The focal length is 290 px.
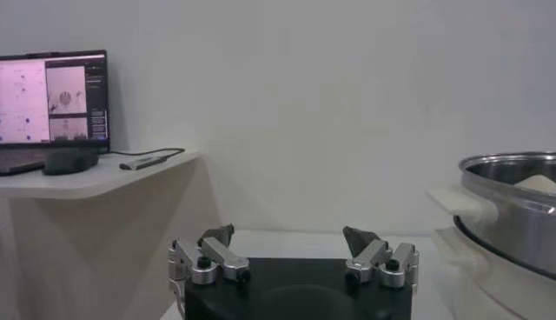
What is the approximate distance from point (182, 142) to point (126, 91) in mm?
199

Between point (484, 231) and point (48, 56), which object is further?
point (48, 56)

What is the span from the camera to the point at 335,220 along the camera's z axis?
26.97 inches

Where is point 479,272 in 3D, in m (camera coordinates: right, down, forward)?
(0.222, 0.123, 0.313)

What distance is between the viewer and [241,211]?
2.397 feet

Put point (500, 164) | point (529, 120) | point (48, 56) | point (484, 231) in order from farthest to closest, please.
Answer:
point (48, 56)
point (529, 120)
point (500, 164)
point (484, 231)

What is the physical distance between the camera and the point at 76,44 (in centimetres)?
74.1

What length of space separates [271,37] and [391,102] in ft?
0.991

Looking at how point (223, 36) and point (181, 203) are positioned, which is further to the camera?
point (181, 203)

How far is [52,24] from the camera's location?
745 mm

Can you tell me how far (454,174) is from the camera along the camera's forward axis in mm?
622

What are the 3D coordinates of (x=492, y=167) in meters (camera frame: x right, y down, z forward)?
(0.308, 0.009, 0.410)

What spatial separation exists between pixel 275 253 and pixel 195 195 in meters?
0.278

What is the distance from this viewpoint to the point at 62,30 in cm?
74.2

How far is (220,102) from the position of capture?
2.265ft

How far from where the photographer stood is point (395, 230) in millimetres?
662

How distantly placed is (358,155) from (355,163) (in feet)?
0.062
